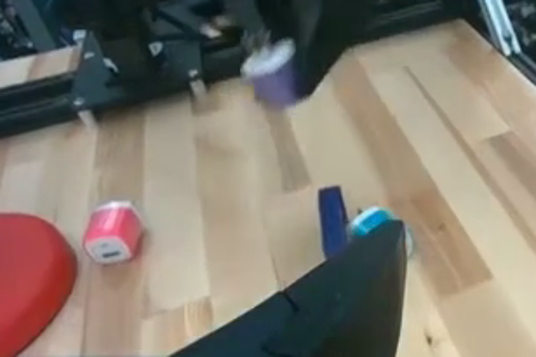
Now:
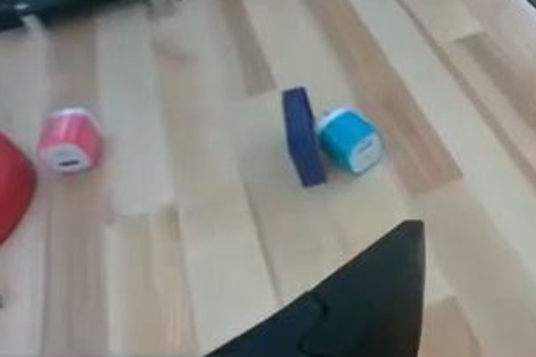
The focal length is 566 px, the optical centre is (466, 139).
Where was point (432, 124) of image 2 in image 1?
[461, 223]
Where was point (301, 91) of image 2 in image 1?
[336, 189]
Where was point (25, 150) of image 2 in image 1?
[71, 241]
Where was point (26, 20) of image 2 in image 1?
[82, 114]
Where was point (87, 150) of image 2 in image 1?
[129, 242]
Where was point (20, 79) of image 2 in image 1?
[71, 170]
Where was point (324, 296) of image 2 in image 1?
on the gripper
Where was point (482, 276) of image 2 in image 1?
out of view
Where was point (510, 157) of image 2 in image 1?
out of view
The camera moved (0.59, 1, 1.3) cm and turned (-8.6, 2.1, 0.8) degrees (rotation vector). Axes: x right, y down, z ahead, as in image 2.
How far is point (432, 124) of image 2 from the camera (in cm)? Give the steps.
Same point in image 1: (461, 223)
Lens distortion: small
Corrected for the turn = (461, 223) rotated by (8.6, -2.1, -0.8) degrees = (441, 138)
Shift in y = 138 - 124 = 14 px
Pixels from centre = 138 - 139 = -1 px
Depth = (focal length × move down - pixels from centre × move ahead) / shift = (566 × 1 - (-1) × 1.3) / 14 = (566 - (-1.3)) / 14 = 567.3 / 14 = 40.5 cm
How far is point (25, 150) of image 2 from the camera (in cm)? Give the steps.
Same point in image 1: (71, 241)
Lens distortion: too large to triangulate
Estimated depth ≈ 41.3 cm
